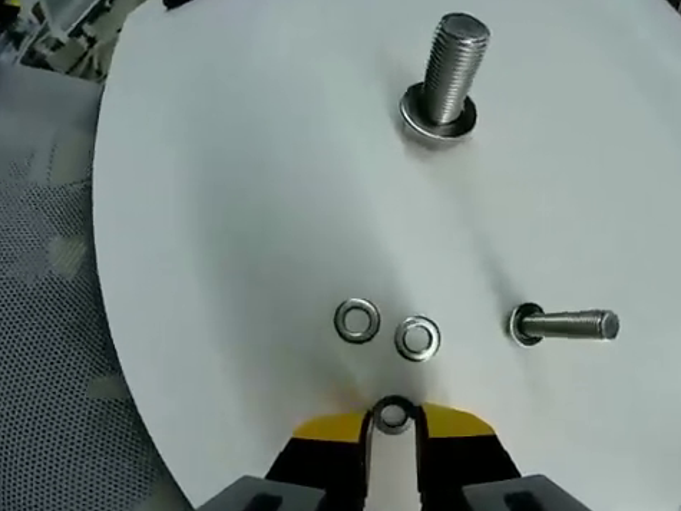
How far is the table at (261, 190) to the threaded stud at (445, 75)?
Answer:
Around 9.8 cm, point to point.
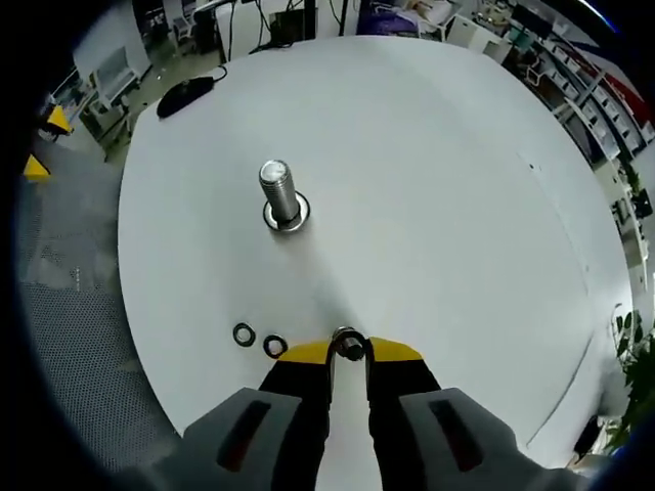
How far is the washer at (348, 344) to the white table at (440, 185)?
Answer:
Around 17.5 cm, point to point.
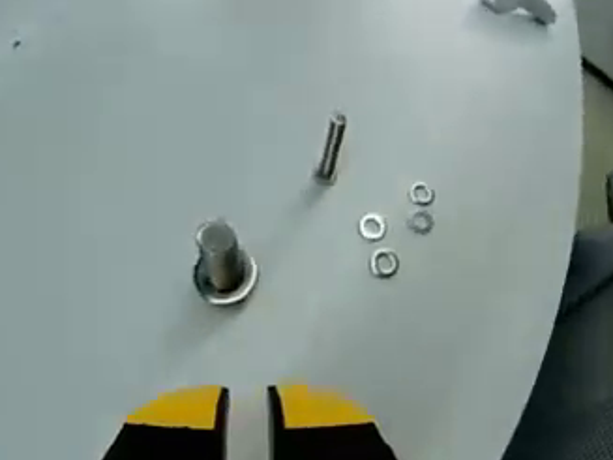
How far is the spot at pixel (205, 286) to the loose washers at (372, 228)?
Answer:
Around 11.9 cm, point to point.
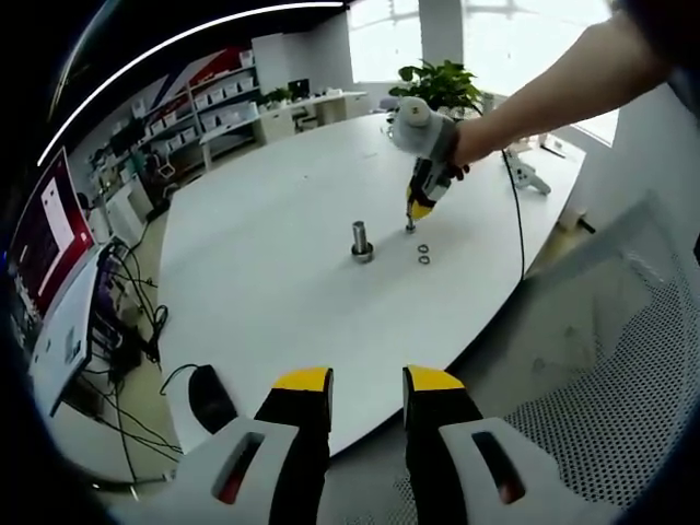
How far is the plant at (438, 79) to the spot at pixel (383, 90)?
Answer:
Around 299.1 cm, point to point.
